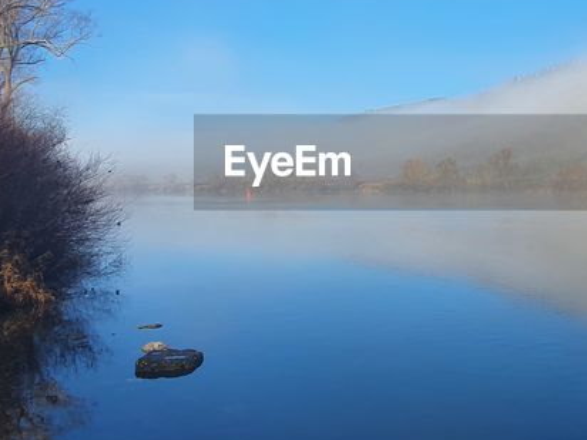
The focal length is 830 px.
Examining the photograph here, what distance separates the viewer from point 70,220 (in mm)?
22631

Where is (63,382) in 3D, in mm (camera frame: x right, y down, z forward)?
(-2920, 2140, 12275)

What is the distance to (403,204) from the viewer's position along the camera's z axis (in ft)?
201

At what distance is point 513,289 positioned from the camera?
18425 mm

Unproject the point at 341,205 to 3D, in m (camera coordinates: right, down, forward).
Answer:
(4.01, -1.15, 63.10)

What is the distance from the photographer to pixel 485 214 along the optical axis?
46448 mm

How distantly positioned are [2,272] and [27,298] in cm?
90

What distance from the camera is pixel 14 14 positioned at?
27550mm

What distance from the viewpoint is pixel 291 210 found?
2334 inches

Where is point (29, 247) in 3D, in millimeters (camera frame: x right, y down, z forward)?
(-5370, 504, 19431)

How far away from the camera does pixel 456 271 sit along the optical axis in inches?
871

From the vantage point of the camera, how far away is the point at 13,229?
18.5 meters

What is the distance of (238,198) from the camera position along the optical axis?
82.1 m
